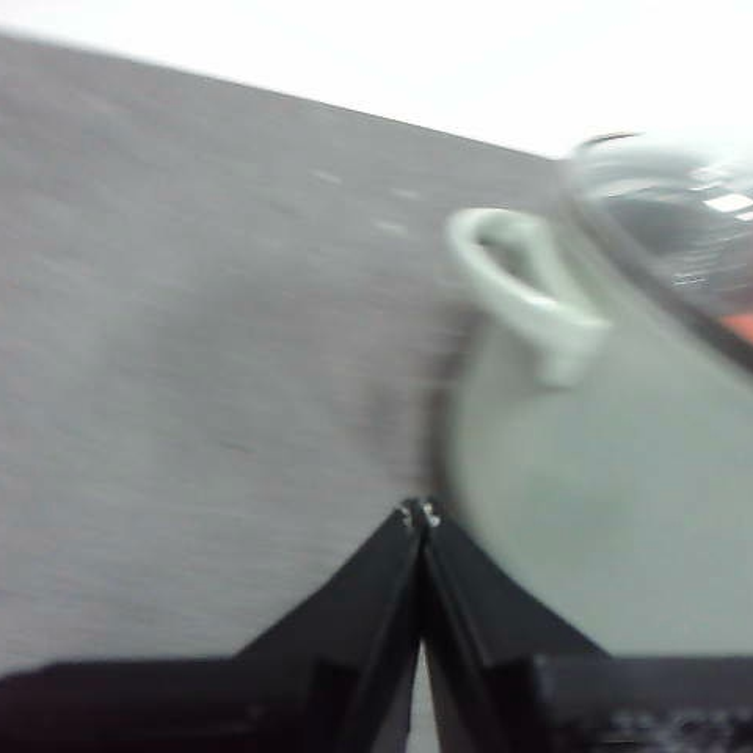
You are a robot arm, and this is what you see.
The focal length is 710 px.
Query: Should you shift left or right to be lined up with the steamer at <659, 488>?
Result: Right
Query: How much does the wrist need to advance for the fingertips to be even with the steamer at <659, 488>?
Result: Around 5.8 cm
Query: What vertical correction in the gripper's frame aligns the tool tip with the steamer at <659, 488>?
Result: Down by 2.6 cm
